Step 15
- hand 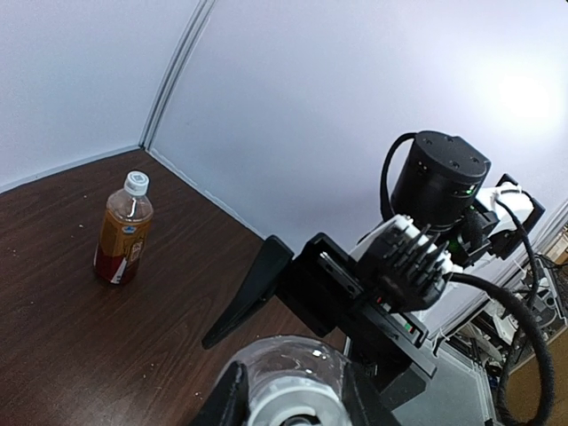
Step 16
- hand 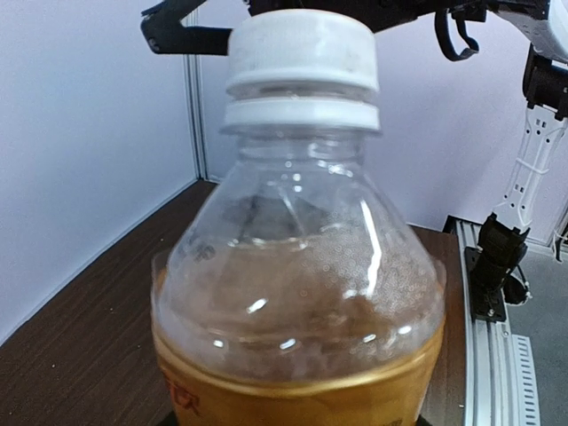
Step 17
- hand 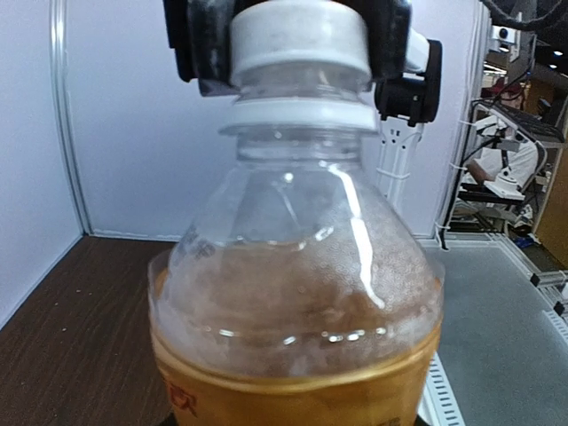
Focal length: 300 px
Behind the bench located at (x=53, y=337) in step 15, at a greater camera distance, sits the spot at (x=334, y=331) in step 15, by 31.2 cm.
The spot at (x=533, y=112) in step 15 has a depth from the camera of 48.7 cm.
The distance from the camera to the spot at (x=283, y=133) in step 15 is 67.9 cm.
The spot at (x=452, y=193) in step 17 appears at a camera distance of 70.2 cm.
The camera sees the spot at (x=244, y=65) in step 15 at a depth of 64.5 cm.
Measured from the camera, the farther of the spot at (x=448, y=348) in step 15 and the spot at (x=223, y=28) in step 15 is the spot at (x=448, y=348) in step 15.
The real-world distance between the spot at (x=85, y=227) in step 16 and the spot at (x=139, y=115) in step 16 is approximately 28.1 cm.
